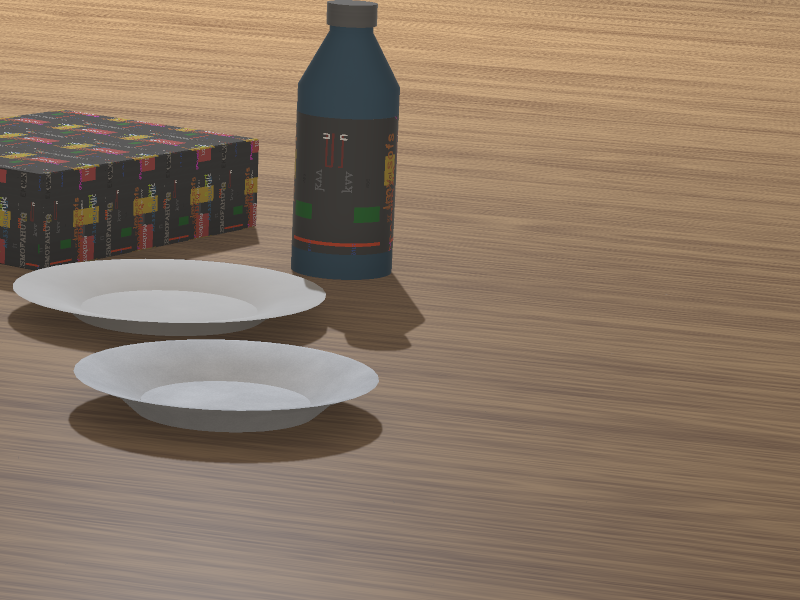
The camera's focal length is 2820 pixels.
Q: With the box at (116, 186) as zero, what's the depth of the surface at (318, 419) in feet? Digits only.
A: -1.2
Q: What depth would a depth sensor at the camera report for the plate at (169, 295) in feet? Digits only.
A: 5.2
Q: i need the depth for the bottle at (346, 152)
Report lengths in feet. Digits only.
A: 5.4
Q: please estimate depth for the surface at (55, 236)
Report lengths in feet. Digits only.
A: 5.4
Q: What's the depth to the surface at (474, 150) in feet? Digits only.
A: 7.2
